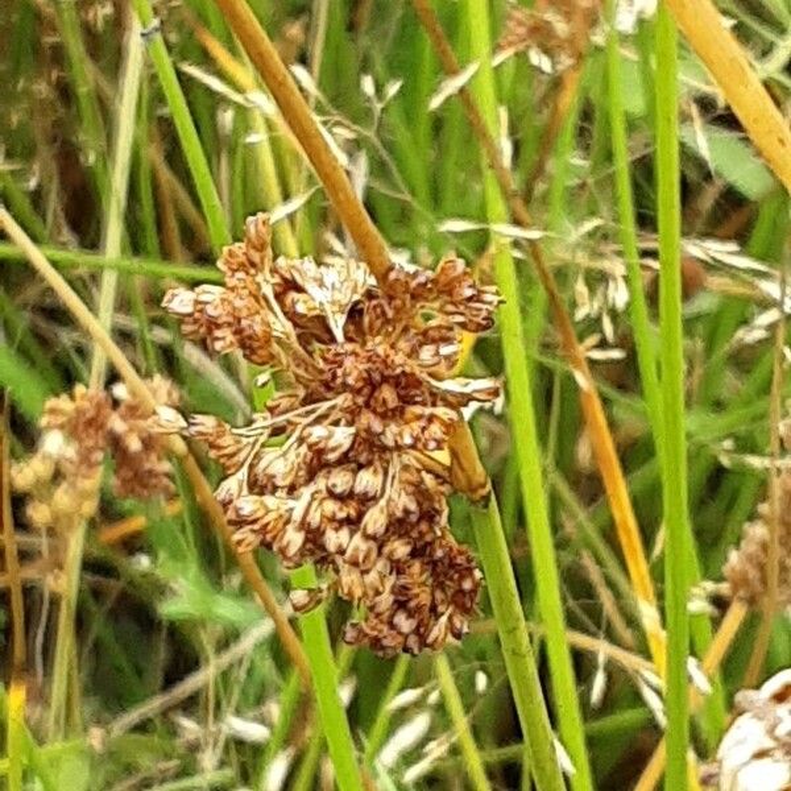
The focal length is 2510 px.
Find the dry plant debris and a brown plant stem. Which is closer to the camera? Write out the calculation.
Dry plant debris: pixel (350, 429), depth ≈ 20.3 cm
Brown plant stem: pixel (774, 509), depth ≈ 27.0 cm
Depths: 20.3 < 27.0
Answer: dry plant debris
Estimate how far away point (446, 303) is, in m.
0.205
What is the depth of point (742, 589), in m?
0.278
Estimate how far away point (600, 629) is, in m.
0.371
